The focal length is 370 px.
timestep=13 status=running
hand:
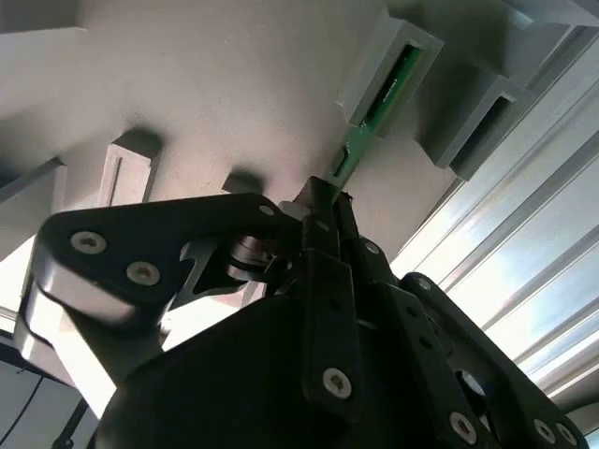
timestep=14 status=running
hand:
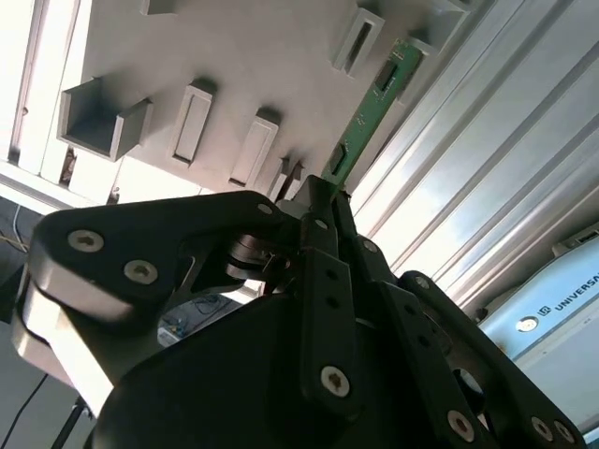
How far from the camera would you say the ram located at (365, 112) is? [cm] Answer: Approximately 16.0 cm.
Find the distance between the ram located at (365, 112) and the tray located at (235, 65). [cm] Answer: Approximately 12.0 cm.
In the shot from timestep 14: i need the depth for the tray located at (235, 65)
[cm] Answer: Approximately 24.0 cm.
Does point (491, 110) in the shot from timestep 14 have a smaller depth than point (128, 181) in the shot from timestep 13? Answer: No.
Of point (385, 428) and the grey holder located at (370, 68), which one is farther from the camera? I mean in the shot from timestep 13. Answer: The grey holder located at (370, 68).
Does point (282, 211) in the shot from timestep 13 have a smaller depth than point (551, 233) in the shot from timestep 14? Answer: Yes.
